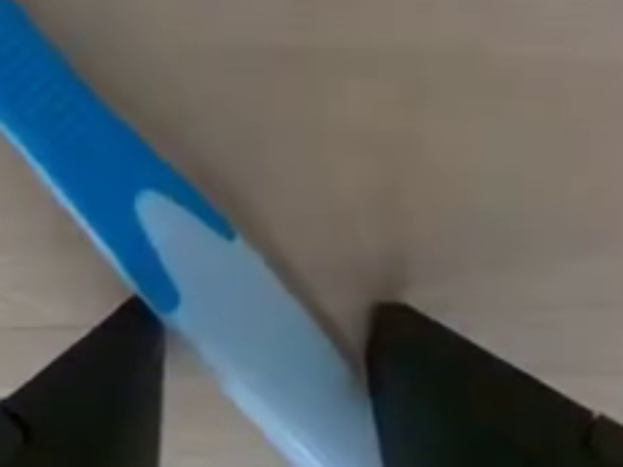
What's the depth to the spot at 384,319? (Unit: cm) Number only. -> 10.2
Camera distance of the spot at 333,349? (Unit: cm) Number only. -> 10.0
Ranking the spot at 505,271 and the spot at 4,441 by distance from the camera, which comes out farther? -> spot at 505,271
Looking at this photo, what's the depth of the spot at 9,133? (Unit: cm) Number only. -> 8.2
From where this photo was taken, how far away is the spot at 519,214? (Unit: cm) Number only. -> 9.7
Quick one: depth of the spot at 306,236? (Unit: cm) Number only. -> 9.6
